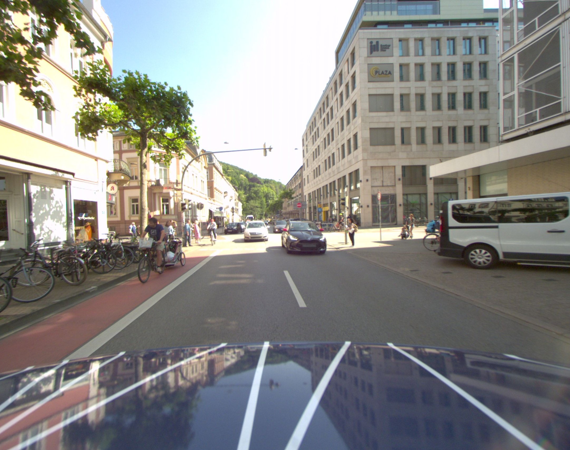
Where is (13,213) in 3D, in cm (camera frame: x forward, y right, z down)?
(953, -1179, -48)

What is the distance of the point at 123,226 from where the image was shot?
89.7 feet

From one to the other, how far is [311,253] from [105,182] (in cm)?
1389

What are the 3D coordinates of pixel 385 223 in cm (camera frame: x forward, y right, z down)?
(3219, 1284, -23)

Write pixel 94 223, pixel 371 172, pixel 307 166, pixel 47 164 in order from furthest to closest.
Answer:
pixel 307 166 → pixel 371 172 → pixel 94 223 → pixel 47 164

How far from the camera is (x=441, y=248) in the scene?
727 cm

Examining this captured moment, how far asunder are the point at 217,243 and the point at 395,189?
2465 cm

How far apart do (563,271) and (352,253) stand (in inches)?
254

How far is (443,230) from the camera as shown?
721cm

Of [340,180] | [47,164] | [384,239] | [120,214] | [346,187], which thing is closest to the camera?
[47,164]

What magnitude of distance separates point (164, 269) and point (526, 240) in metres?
9.69

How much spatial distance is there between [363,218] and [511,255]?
1024 inches

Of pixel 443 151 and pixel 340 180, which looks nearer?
pixel 443 151

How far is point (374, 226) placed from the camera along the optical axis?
104ft

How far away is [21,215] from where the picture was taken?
9562mm

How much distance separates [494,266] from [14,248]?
17.4 metres

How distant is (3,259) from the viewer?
900cm

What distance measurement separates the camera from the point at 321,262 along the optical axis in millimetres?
9552

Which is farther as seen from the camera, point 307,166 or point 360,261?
point 307,166

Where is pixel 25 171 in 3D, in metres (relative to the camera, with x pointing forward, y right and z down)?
(9.22, -10.88, -2.23)

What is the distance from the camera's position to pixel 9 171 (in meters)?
8.80

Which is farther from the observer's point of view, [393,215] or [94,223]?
[393,215]

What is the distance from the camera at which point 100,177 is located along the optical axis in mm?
14168
